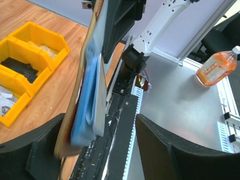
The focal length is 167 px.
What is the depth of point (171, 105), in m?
0.664
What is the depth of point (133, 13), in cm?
19.2
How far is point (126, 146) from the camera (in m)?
0.508
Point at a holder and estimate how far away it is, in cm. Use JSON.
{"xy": [77, 96], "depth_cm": 11.1}
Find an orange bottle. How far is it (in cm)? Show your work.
Pixel: (217, 63)
Endpoints: (213, 54), (228, 74)
Apparent span = √((228 - 213)² + (74 - 54)²) = 25 px
Physical span ≈ 11.0 cm
Distance = focal length · physical span / apparent span = 167 · 11.0 / 25 = 73.5 cm
